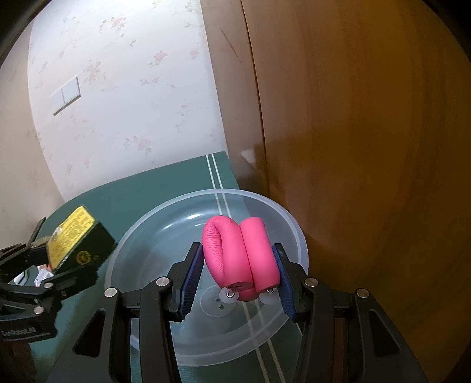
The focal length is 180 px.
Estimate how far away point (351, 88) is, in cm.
6.8
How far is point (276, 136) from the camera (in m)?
0.191
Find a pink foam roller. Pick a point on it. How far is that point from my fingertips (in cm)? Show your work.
Where the fingertips would meet: pixel (237, 248), depth ≈ 12.9 cm
Pink foam roller: pixel (226, 258), depth ≈ 10.0 cm
Ahead = object depth - fingertip depth = 10.0 - 12.9 = -2.9 cm
Right of the fingertips ≈ -0.7 cm
Down from the fingertips ≈ -0.2 cm
Distance = sqrt(ahead^2 + right^2 + down^2) = sqrt((-2.9)^2 + (-0.7)^2 + (-0.2)^2) = 3.0 cm
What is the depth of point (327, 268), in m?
0.151
